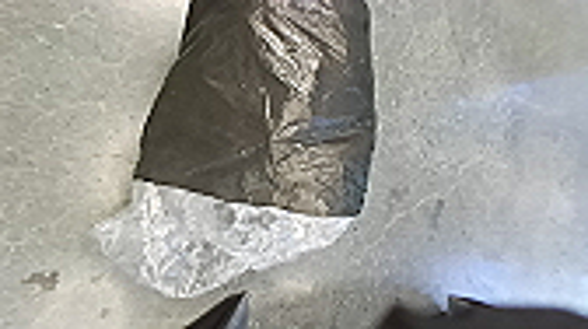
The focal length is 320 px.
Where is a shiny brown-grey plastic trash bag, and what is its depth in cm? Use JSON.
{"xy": [257, 138], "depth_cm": 34.2}
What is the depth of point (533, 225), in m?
0.92
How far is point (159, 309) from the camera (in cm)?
49.6
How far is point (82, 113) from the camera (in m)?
0.46
